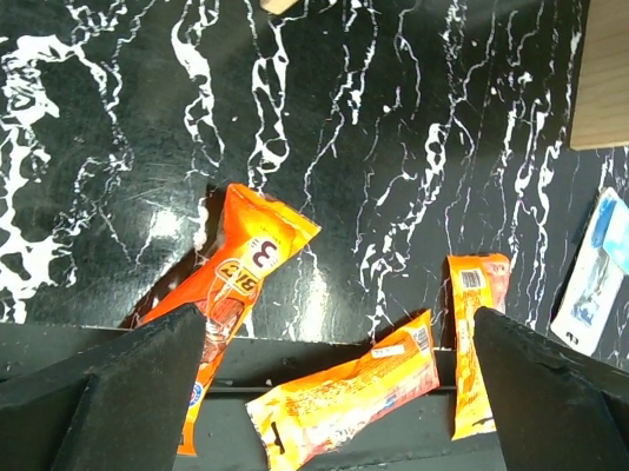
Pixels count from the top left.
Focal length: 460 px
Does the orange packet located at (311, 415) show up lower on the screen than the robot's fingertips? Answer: yes
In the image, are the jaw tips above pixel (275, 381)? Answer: yes
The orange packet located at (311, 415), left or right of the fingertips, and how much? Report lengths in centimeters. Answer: left by 2.6
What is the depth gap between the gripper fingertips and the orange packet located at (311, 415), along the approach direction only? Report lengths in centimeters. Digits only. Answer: 5.0
